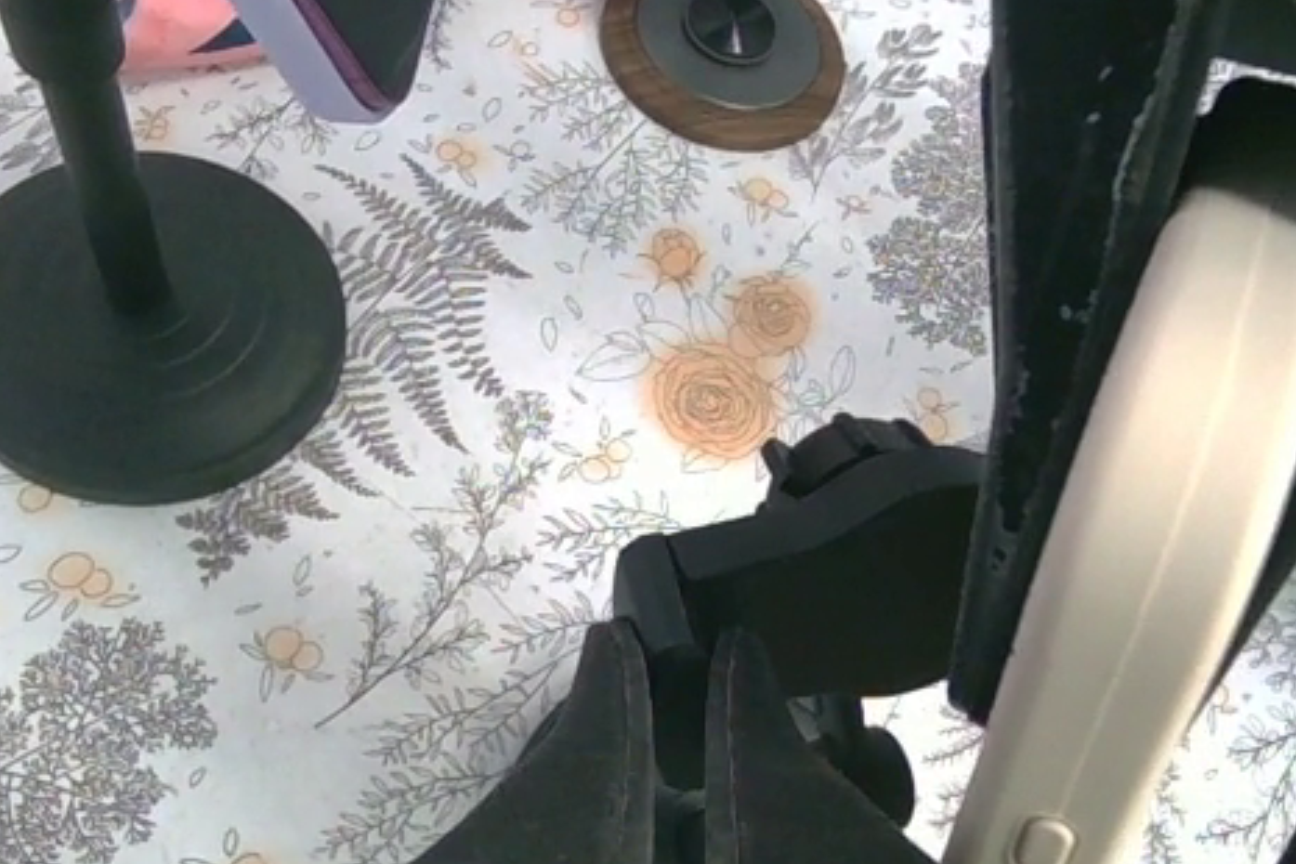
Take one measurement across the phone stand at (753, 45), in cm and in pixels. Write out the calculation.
Real span: about 9.2 cm
Edges: (603, 45), (840, 45)
Span in pixels = 840 - 603 = 237 px
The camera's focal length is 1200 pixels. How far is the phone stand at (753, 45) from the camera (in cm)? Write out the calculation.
Depth = focal length * real span / span in pixels = 1200 * 9.2 / 237 = 46.6 cm
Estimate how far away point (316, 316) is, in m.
0.36
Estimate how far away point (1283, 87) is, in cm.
9.2
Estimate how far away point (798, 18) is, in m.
0.46
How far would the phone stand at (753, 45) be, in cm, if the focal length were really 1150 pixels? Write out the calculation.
Depth = focal length * real span / span in pixels = 1150 * 9.2 / 237 = 44.6 cm
